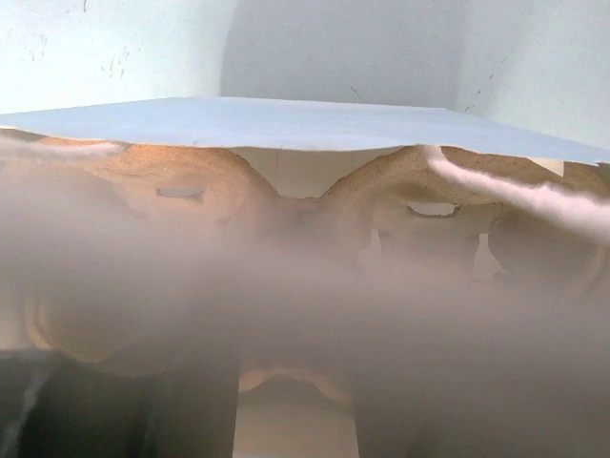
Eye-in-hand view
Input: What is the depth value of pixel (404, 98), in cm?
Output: 35.9
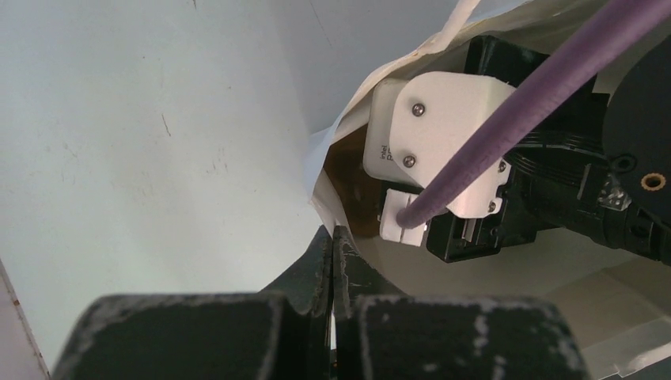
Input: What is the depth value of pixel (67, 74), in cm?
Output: 37.6
